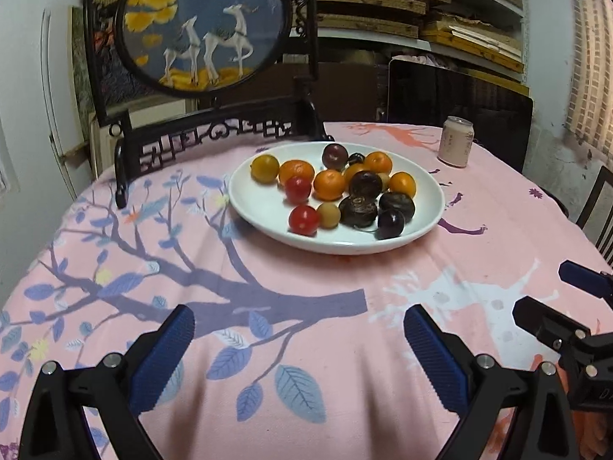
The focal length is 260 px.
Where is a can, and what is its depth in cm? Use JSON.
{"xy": [459, 132], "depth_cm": 38.6}
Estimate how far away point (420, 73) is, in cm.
90.5
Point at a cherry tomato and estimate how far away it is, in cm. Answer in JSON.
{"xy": [303, 220], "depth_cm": 24.0}
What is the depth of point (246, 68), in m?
0.38
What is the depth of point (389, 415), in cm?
12.7
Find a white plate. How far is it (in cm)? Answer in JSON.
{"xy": [261, 205], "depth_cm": 29.9}
